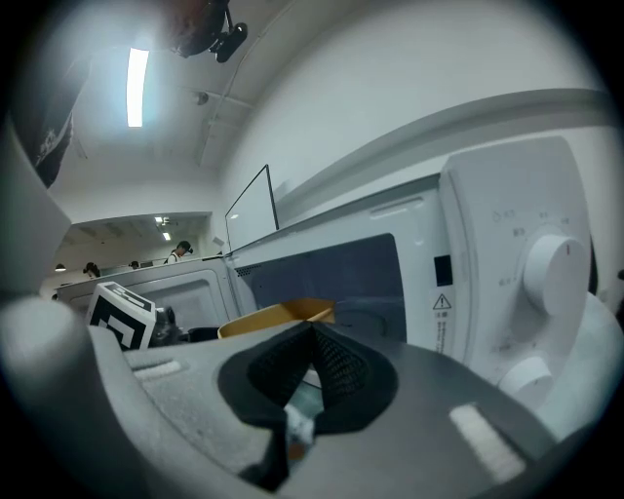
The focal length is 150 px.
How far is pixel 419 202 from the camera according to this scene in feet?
0.300

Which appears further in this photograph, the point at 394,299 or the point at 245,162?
the point at 245,162

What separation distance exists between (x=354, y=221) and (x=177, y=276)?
0.946ft

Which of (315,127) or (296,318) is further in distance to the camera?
(315,127)

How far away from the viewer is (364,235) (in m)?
0.121

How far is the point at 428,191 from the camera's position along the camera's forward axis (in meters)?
0.086

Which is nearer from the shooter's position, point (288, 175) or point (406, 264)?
point (406, 264)

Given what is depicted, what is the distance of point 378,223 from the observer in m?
0.112

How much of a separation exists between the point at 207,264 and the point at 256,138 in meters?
1.780

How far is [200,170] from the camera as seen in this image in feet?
7.279

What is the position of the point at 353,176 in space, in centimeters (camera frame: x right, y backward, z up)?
(27.1, -90.2, 48.1)

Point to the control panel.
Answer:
(531,277)

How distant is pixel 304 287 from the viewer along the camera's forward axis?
45.6 centimetres

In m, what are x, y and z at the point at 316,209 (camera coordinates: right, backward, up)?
(0.030, -1.148, 0.321)

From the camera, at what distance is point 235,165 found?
1.842 meters

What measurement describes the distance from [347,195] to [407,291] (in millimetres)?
950

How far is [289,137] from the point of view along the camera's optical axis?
1.060 meters

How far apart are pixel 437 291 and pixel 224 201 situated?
9.397 feet
